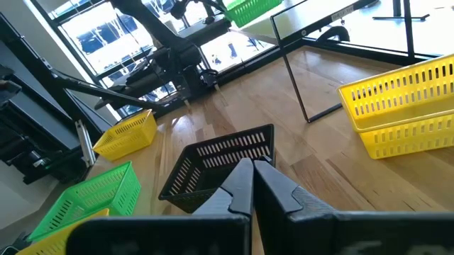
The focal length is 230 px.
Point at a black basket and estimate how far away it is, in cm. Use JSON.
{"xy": [210, 158], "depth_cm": 38.1}
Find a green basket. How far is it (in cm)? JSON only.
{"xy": [86, 200], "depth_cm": 44.8}
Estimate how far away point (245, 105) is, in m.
0.555
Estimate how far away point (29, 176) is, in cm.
74.9
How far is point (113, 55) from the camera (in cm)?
242.3
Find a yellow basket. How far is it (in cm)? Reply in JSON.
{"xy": [398, 103], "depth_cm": 32.0}
